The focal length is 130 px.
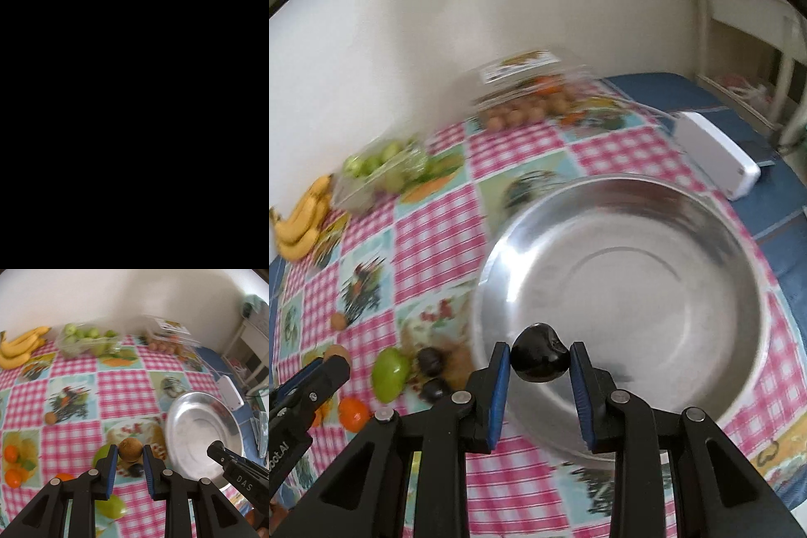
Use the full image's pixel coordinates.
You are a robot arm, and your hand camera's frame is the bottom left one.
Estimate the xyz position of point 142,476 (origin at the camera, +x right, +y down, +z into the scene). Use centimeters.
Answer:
(1.4, 12.3, 19.1)

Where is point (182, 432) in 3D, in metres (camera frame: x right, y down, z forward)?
(0.101, 0.059, 0.248)

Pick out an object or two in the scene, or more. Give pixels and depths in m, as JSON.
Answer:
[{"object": "brown kiwi", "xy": [130, 449], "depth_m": 0.110}, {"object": "tabletop", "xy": [124, 391], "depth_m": 0.274}]

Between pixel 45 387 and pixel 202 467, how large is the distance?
0.390m

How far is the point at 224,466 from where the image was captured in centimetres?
10.7

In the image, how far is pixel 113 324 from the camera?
1.220 feet

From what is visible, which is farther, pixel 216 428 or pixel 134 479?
pixel 216 428

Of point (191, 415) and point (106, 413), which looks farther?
point (191, 415)

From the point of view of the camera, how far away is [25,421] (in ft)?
0.635

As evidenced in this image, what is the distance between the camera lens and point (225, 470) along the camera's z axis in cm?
8.5

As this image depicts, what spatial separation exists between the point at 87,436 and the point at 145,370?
0.211 meters

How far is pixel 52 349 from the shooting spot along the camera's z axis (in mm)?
321

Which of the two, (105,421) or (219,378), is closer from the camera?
(105,421)

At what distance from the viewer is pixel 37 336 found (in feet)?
0.866

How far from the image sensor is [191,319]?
0.390 m

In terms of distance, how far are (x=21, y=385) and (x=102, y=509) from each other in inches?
13.10

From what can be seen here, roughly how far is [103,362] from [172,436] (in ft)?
0.784

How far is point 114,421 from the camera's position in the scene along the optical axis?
234 millimetres
